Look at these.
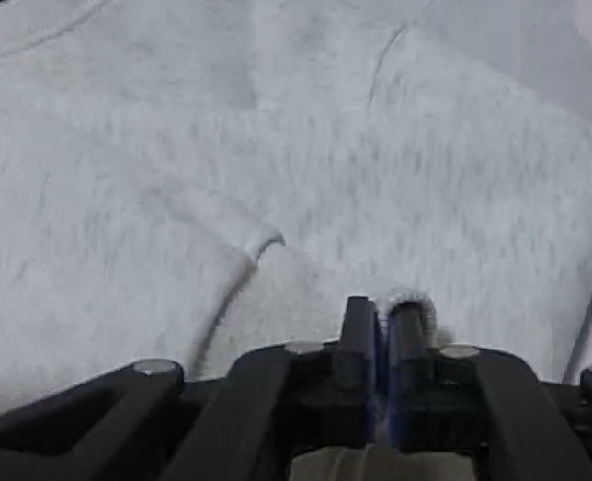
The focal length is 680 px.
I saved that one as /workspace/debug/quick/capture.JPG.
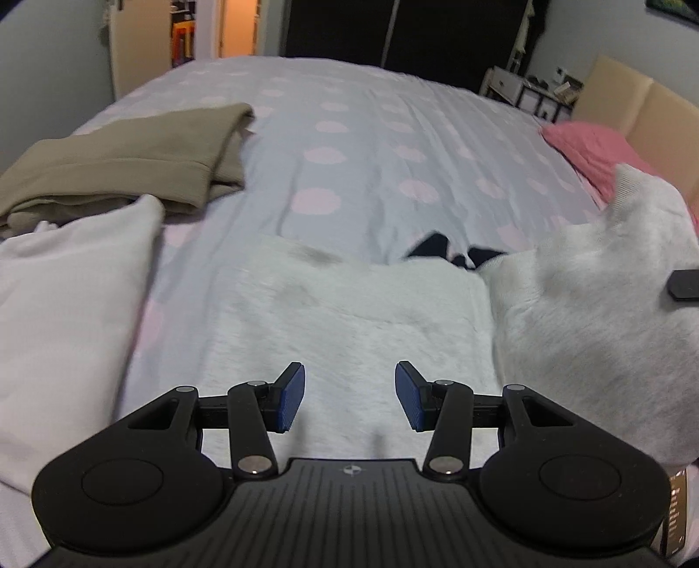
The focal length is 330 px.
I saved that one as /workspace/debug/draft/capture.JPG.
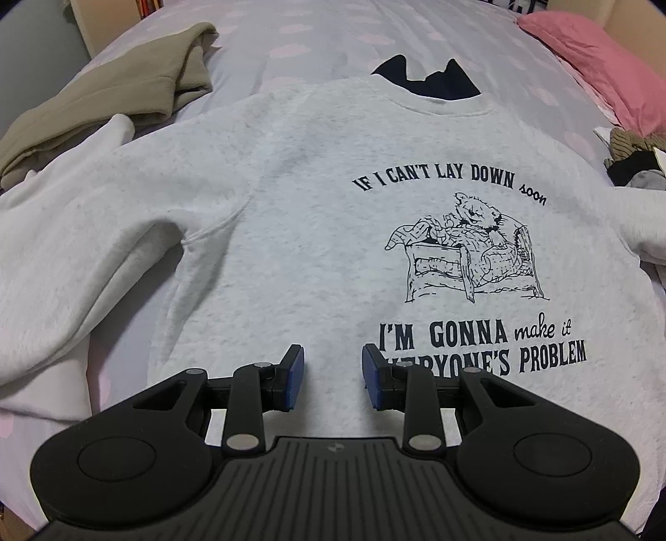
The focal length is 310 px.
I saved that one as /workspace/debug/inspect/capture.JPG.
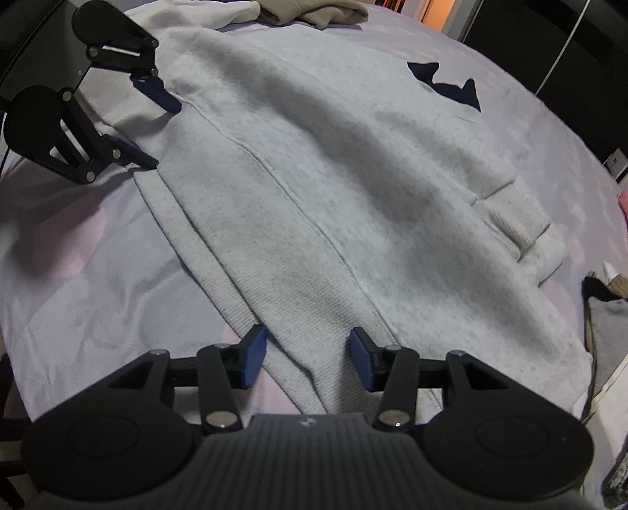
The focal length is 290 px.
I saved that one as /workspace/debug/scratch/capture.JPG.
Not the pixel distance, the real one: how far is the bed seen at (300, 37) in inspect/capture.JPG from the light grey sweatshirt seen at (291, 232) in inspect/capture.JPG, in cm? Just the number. 44.1
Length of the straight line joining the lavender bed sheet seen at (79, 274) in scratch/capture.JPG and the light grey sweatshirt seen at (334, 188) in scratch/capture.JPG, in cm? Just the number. 16.7
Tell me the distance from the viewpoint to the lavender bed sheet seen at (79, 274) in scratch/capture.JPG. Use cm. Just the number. 13.5
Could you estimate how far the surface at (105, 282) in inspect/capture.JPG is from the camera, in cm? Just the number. 18.7
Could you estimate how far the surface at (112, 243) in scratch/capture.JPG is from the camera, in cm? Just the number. 14.7
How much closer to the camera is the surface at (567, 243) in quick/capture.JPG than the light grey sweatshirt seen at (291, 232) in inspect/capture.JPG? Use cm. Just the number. 5.0
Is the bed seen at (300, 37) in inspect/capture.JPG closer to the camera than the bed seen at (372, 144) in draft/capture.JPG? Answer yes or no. Yes.
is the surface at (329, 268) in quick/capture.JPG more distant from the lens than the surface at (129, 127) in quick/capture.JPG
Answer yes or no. No.
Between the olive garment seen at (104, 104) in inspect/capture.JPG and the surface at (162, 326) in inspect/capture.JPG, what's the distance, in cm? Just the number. 30.4
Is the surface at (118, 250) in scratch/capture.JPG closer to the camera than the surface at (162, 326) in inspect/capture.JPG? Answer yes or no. Yes.
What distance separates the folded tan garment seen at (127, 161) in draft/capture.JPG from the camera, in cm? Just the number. 33.8
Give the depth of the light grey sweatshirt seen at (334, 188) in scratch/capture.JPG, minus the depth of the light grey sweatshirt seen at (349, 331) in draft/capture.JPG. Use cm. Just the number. -12.6
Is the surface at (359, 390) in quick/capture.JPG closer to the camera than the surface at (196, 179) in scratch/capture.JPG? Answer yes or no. Yes.
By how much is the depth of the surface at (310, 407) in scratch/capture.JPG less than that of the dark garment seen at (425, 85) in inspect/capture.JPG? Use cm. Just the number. 20.2
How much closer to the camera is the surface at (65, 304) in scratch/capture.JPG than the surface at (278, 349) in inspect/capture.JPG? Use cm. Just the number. 7.3
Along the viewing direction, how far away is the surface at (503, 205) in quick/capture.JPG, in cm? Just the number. 19.3
